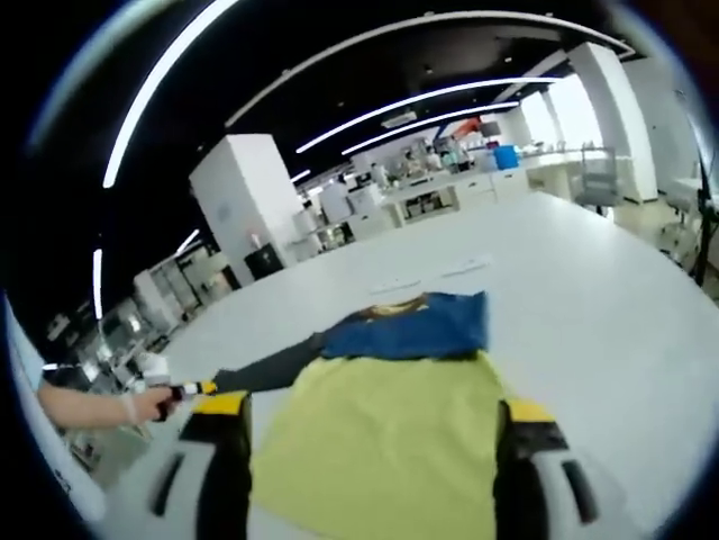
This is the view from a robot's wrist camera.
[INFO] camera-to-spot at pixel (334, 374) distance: 0.375 m
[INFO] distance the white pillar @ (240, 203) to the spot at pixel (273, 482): 3.092 m
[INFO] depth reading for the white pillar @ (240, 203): 2.535 m
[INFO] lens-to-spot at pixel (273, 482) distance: 0.214 m
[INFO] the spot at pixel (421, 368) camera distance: 0.317 m
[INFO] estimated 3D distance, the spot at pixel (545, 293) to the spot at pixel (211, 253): 3.868 m
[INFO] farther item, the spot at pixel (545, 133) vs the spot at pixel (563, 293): the spot at pixel (545, 133)
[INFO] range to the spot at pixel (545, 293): 0.328 m
